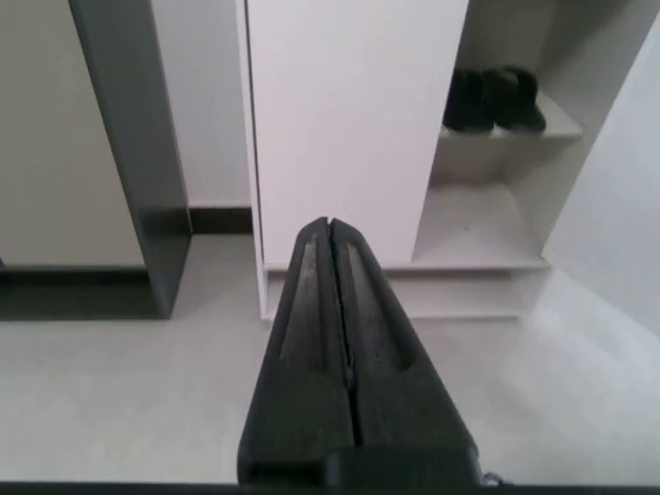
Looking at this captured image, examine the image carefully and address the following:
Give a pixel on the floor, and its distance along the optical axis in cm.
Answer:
(59,387), 67.4 cm

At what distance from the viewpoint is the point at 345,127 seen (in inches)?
22.52

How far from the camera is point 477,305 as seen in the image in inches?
32.00

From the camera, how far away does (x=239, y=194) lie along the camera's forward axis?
0.92 m

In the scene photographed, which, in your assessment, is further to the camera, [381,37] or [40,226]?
[40,226]

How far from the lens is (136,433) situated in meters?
0.63

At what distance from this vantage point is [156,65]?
70.4 centimetres

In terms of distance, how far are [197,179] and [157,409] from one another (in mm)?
438

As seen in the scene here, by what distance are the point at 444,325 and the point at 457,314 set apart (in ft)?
0.09

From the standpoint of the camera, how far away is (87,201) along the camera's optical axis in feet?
1.98

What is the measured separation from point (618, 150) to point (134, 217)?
2.101ft

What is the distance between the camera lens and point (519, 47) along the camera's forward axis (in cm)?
77.6

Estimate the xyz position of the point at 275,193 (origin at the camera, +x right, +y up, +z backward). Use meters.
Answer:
(-0.077, 0.074, -0.624)

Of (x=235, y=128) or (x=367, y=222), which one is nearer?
(x=367, y=222)

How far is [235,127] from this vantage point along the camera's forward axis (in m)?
0.82

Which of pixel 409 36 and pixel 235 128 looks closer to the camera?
pixel 409 36

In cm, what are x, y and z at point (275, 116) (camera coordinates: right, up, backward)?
(-6.8, 15.9, -55.5)

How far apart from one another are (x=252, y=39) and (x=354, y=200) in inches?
9.72
